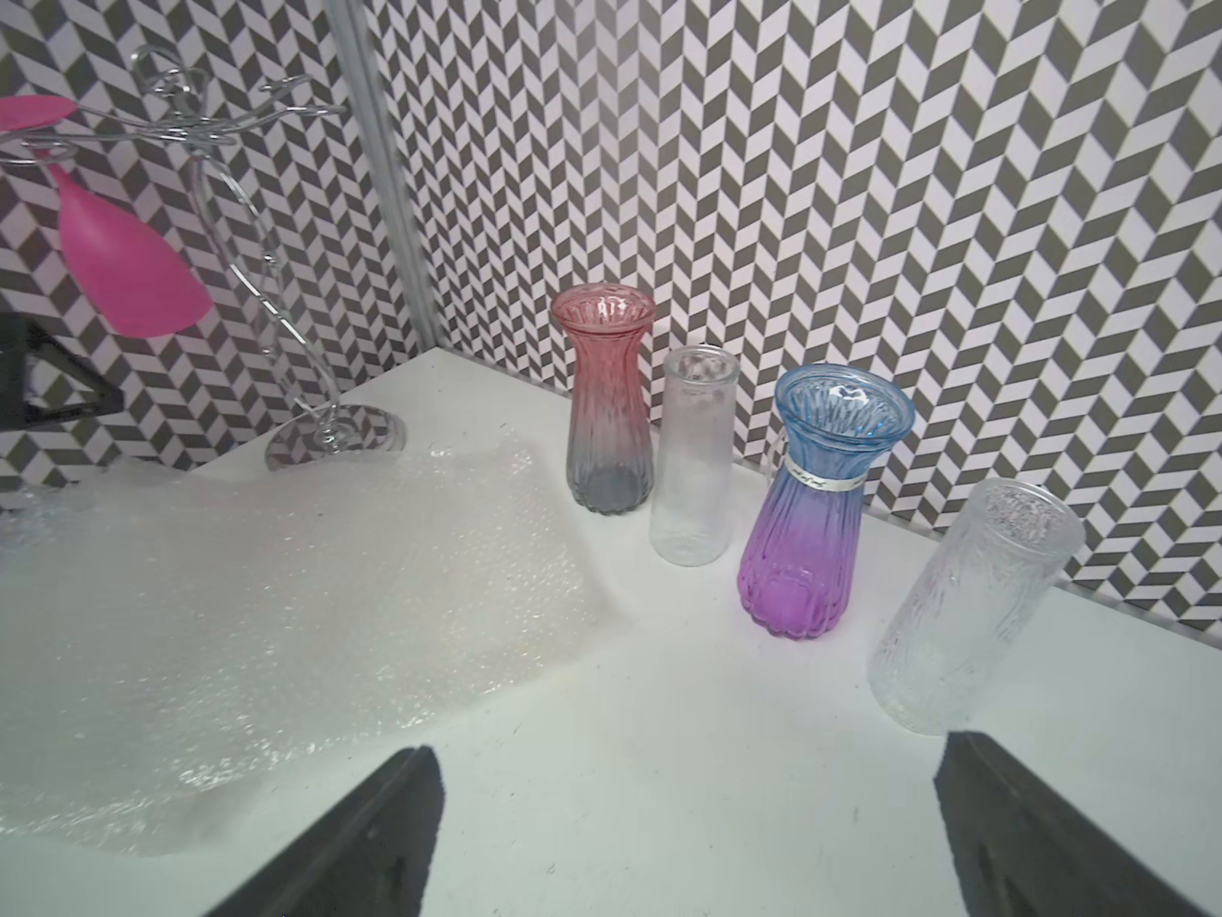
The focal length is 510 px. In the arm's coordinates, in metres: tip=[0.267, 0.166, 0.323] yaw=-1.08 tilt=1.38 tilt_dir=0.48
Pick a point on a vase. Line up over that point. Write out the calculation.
Vase: pixel (845, 412)
Where the gripper would land: below the image
Gap right in the image: about 0.159 m
Gap up in the image: about 0.288 m
Image right, in the arm's axes = (cos(yaw), sin(yaw)) = (cos(-1.08), sin(-1.08)) = (0.471, -0.882)
Image up, in the arm's axes = (-sin(yaw), cos(yaw)) = (0.882, 0.471)
Move = gap right * image right + gap up * image up = 0.159 * (0.471, -0.882) + 0.288 * (0.882, 0.471) = (0.329, -0.005) m
Target = tip + move = (0.267, 0.166) + (0.329, -0.005) = (0.596, 0.161) m
Length of the move = sqrt(0.329^2 + (-0.005)^2) = 0.329 m
Lined up before the move (within 0.02 m)? 0.329 >= 0.02, so no
